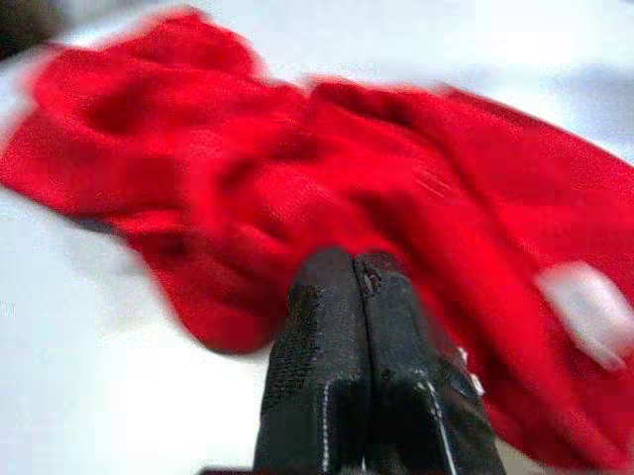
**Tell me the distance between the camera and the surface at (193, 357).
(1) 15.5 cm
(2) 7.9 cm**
(1)

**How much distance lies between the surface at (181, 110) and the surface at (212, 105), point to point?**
1.6 cm.

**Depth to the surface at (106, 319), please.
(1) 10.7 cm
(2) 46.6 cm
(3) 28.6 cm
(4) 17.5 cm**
(4)

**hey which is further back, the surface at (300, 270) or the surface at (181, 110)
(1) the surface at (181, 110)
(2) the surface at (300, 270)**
(1)

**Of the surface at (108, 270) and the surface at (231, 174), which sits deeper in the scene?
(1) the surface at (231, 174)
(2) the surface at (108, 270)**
(2)

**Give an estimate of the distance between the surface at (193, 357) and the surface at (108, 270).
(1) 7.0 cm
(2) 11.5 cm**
(1)

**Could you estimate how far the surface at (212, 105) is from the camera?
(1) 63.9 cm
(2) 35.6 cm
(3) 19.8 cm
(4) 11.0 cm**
(3)

